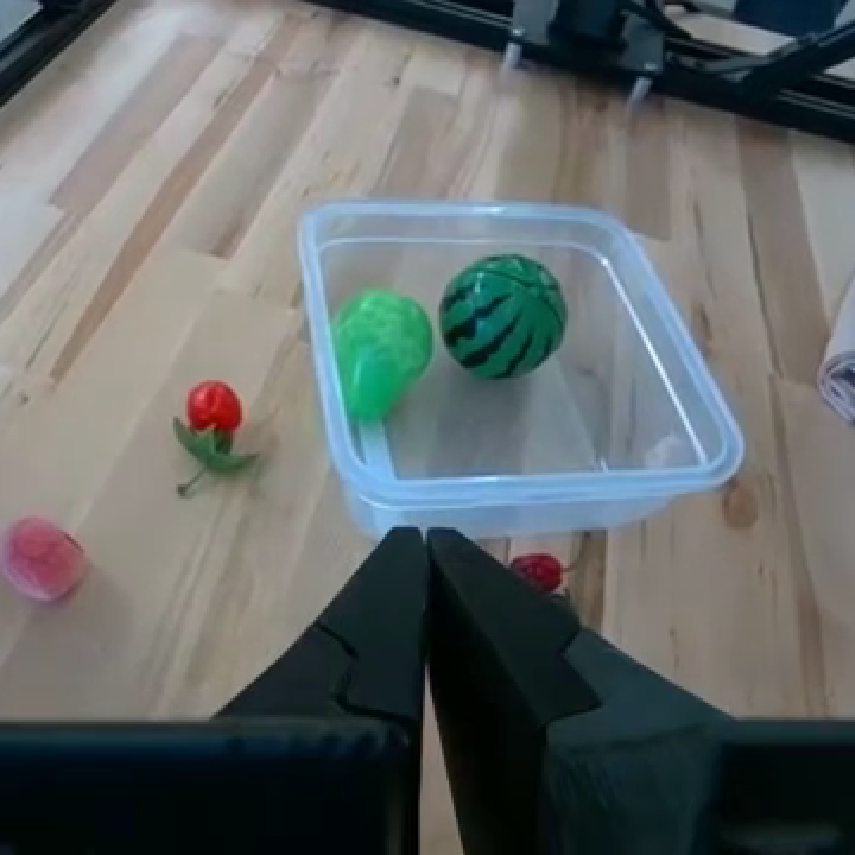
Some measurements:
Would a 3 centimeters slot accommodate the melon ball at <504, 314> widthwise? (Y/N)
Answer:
N.
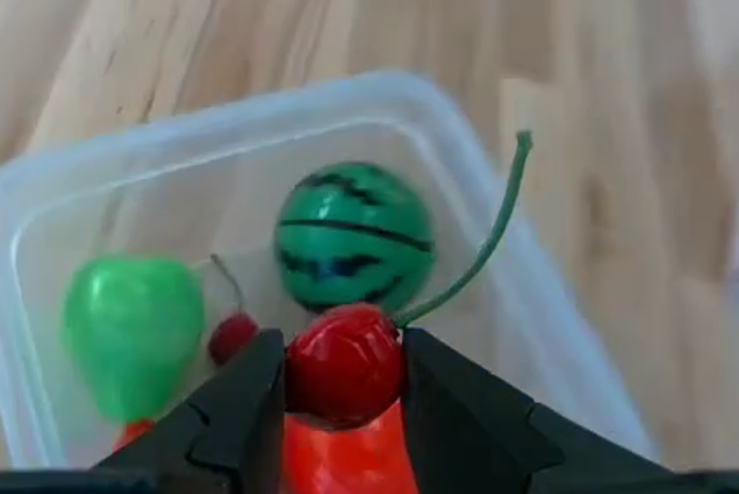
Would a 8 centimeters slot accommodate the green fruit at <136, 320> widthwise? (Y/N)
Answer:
Y.
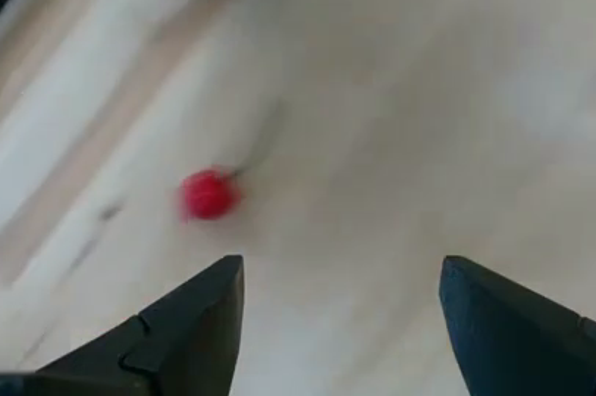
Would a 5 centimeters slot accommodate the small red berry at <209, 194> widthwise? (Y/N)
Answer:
Y.
